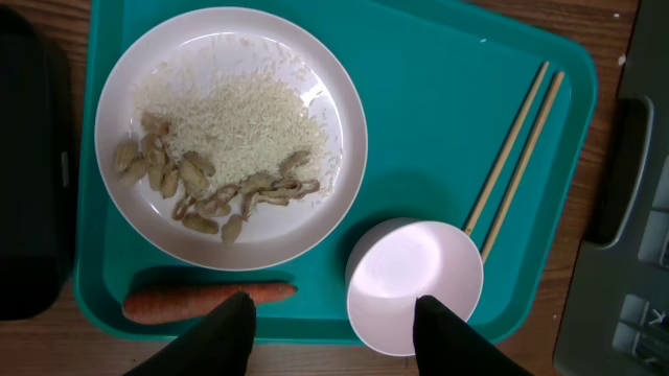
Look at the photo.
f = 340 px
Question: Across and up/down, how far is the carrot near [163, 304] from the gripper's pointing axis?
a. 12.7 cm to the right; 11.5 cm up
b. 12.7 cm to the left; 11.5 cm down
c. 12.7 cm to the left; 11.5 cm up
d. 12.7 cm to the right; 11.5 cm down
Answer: b.

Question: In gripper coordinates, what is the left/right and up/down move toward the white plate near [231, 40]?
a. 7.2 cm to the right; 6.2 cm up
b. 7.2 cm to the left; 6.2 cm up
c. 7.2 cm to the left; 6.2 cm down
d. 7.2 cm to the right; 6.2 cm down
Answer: b.

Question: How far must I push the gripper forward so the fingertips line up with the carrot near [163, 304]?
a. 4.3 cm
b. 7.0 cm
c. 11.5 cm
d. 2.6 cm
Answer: c.

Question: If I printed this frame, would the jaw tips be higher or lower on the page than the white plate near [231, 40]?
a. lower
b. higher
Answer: a.

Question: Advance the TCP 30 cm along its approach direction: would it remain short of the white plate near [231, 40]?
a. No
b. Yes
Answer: a.

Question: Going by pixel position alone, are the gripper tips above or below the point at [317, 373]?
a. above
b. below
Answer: a.

